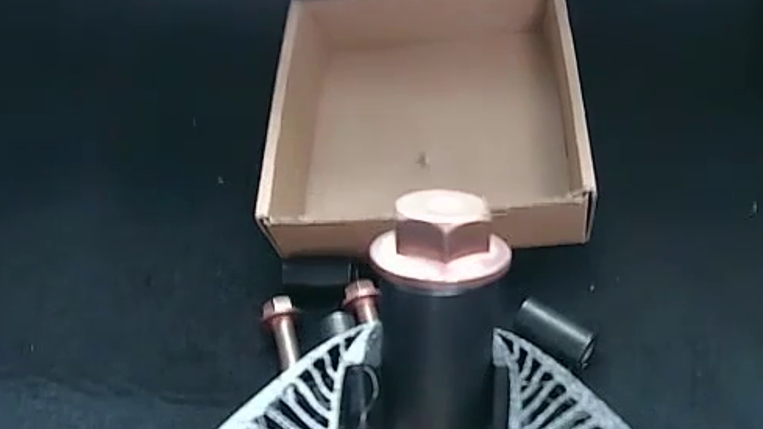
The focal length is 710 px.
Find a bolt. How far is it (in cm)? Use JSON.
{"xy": [278, 309], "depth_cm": 34.1}
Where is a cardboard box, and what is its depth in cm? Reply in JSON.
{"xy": [423, 86], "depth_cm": 43.0}
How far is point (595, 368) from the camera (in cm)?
32.0
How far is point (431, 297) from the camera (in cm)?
11.2
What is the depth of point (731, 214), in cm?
35.4
